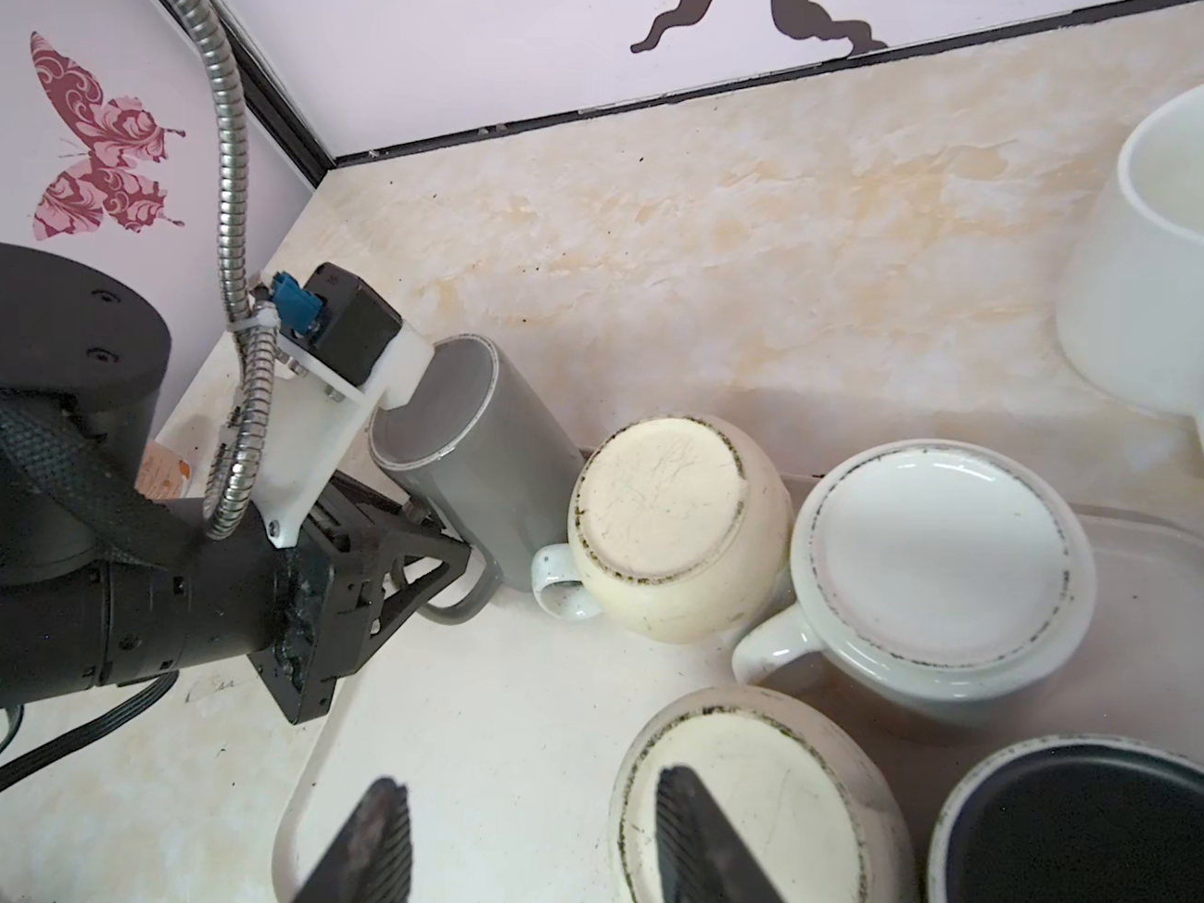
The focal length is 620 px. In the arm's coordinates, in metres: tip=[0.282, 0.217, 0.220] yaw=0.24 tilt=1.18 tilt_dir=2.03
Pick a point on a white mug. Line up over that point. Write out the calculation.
White mug: pixel (936, 566)
Spot straight below the gripper: (765, 896)
Error right in the picture: about 0.084 m
Error up in the picture: about 0.073 m
Picture right, in the arm's axes = (cos(yaw), sin(yaw)) = (cos(0.24), sin(0.24)) = (0.971, 0.238)
Picture up, in the arm's axes = (-sin(yaw), cos(yaw)) = (-0.238, 0.971)
Move = error right * picture right + error up * picture up = 0.084 * (0.971, 0.238) + 0.073 * (-0.238, 0.971) = (0.064, 0.091) m
Target = tip + move = (0.282, 0.217) + (0.064, 0.091) = (0.346, 0.308) m
Length of the move = sqrt(0.064^2 + 0.091^2) = 0.111 m
Lined up to begin with (within 0.02 m)? 0.111 >= 0.02, so no
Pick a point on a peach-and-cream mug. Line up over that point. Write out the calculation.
Peach-and-cream mug: pixel (792, 789)
Spot straight below the gripper: (765, 896)
Error right in the picture: about 0.028 m
Error up in the picture: about 0.017 m
Picture right, in the arm's axes = (cos(yaw), sin(yaw)) = (cos(0.24), sin(0.24)) = (0.971, 0.238)
Picture up, in the arm's axes = (-sin(yaw), cos(yaw)) = (-0.238, 0.971)
Move = error right * picture right + error up * picture up = 0.028 * (0.971, 0.238) + 0.017 * (-0.238, 0.971) = (0.023, 0.023) m
Target = tip + move = (0.282, 0.217) + (0.023, 0.023) = (0.305, 0.240) m
Length of the move = sqrt(0.023^2 + 0.023^2) = 0.033 m
Lined up to begin with (within 0.02 m)? 0.033 >= 0.02, so no
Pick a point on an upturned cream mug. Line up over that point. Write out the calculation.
Upturned cream mug: pixel (667, 515)
Spot straight below the gripper: (765, 896)
Error right in the picture: about 0.006 m (measured parallel to the ground, though from here the point appears left of the landing spot)
Error up in the picture: about 0.106 m
Picture right, in the arm's axes = (cos(yaw), sin(yaw)) = (cos(0.24), sin(0.24)) = (0.971, 0.238)
Picture up, in the arm's axes = (-sin(yaw), cos(yaw)) = (-0.238, 0.971)
Move = error right * picture right + error up * picture up = 0.006 * (0.971, 0.238) + 0.106 * (-0.238, 0.971) = (-0.019, 0.104) m
Target = tip + move = (0.282, 0.217) + (-0.019, 0.104) = (0.263, 0.321) m
Length of the move = sqrt((-0.019)^2 + 0.104^2) = 0.106 m
Lined up to begin with (within 0.02 m)? 0.106 >= 0.02, so no
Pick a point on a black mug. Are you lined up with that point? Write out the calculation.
Black mug: pixel (1168, 891)
Spot straight below the gripper: (765, 896)
Error right in the picture: about 0.098 m
Error up in the picture: about -0.008 m
Picture right, in the arm's axes = (cos(yaw), sin(yaw)) = (cos(0.24), sin(0.24)) = (0.971, 0.238)
Picture up, in the arm's axes = (-sin(yaw), cos(yaw)) = (-0.238, 0.971)
Move = error right * picture right + error up * picture up = 0.098 * (0.971, 0.238) + (-0.008) * (-0.238, 0.971) = (0.097, 0.016) m
Target = tip + move = (0.282, 0.217) + (0.097, 0.016) = (0.379, 0.233) m
Length of the move = sqrt(0.097^2 + 0.016^2) = 0.098 m
Lined up (within 0.02 m)? 0.098 >= 0.02, so no
